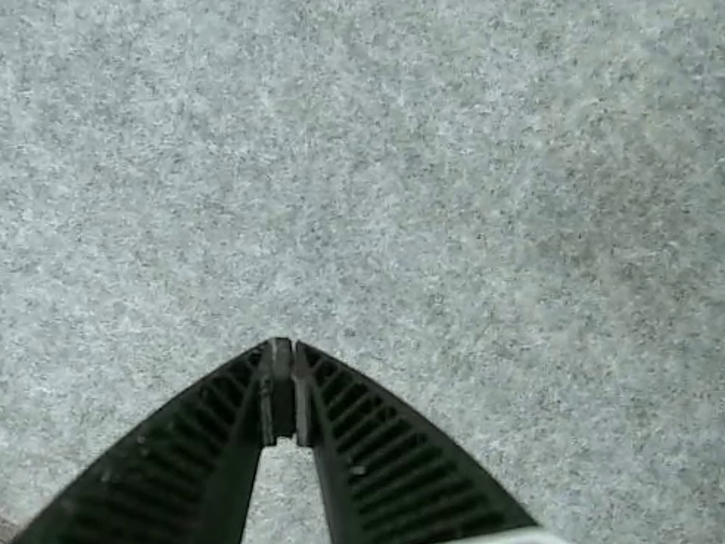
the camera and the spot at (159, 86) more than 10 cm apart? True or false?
True.
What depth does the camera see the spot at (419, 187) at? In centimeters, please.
Approx. 24.7 cm.
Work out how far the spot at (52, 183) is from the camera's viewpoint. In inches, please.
Approx. 9.8 in.
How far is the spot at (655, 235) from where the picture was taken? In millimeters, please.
Approx. 251 mm.
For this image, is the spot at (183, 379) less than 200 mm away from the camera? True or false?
False.
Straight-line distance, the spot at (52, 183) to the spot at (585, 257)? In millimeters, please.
Approx. 202 mm.
